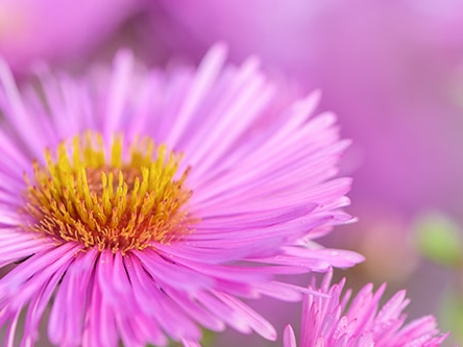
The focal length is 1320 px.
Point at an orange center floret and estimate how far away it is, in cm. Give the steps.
Location: (108, 195)
Edge pixels: (27, 191), (190, 195)
Span in the image = √((190 - 27)² + (195 - 191)²) = 163 px
Real span ≈ 1.4 cm
Distance = focal length × real span / span in the image = 1320 × 1.4 / 163 = 11.3 cm
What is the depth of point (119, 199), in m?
0.114
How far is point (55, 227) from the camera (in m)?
0.115
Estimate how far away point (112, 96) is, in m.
0.131
